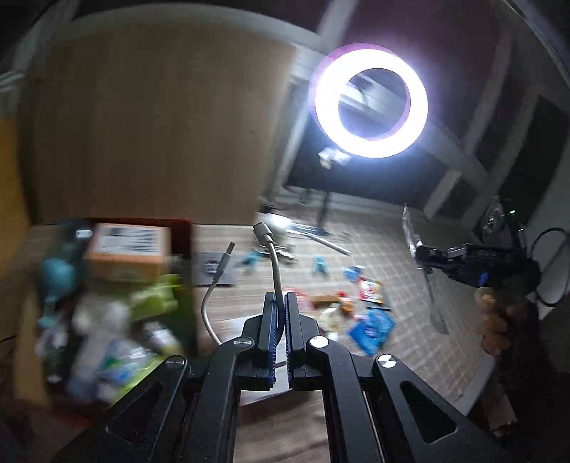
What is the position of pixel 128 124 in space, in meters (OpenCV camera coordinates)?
(-0.277, -0.211, 0.282)

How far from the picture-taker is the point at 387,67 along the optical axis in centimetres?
30.0

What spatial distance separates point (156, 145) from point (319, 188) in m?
0.506

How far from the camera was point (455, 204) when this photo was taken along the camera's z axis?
1.080 m

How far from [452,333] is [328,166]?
0.573m

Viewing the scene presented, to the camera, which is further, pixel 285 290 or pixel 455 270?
pixel 285 290

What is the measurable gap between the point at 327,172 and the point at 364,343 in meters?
0.396

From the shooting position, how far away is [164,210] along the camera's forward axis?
0.401 m

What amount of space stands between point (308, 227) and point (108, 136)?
50.8 centimetres

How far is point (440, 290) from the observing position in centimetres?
55.3

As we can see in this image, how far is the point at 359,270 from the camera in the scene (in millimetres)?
498

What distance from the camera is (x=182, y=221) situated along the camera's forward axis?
0.314 metres

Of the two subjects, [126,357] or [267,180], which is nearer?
[126,357]

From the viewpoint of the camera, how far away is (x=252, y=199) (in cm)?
46.4

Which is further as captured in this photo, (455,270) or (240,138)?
(240,138)

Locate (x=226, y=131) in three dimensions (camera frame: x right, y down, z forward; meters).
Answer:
(-0.103, -0.206, 0.366)

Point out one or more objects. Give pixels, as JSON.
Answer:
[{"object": "grey USB cable", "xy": [274, 265]}]

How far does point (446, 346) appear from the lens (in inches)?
15.22
